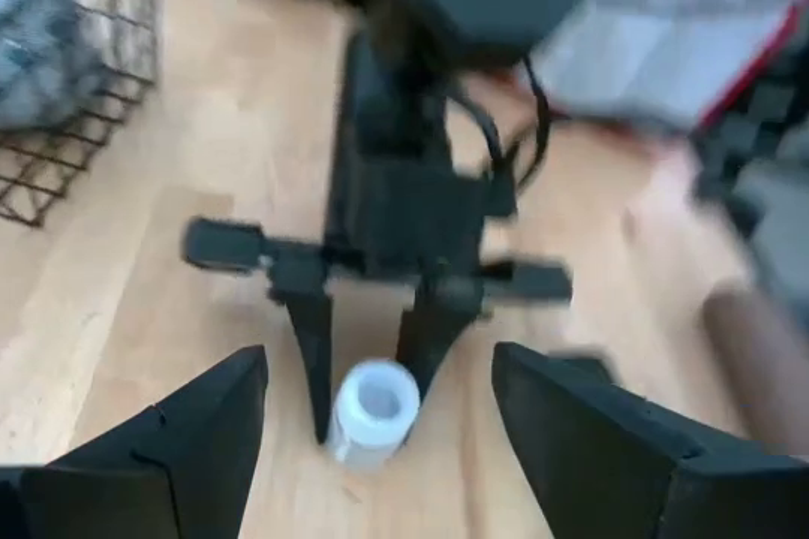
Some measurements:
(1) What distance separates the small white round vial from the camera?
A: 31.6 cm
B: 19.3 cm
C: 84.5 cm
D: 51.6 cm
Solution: B
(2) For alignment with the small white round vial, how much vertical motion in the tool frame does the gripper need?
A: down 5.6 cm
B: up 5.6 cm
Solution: A
